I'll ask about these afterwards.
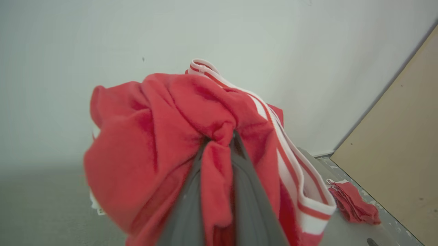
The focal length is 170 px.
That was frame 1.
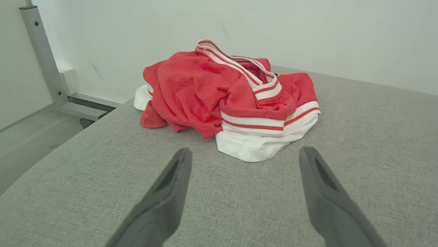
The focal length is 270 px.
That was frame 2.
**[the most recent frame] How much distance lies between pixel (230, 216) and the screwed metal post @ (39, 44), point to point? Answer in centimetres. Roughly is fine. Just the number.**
88

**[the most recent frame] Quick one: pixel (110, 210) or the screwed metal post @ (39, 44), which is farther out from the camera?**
screwed metal post @ (39, 44)

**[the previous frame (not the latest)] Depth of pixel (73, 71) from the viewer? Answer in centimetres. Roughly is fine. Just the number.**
36

